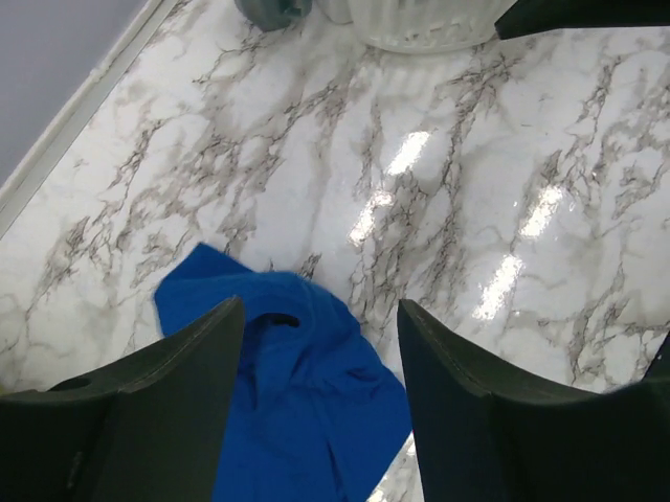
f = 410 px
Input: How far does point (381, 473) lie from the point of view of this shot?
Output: about 43.2 centimetres
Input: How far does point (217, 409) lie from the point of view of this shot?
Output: about 11.7 centimetres
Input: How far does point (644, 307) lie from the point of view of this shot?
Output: about 45.8 centimetres
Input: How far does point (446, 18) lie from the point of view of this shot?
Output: about 46.1 centimetres
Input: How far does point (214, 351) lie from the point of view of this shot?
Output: about 11.4 centimetres
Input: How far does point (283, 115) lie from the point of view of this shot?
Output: about 49.0 centimetres
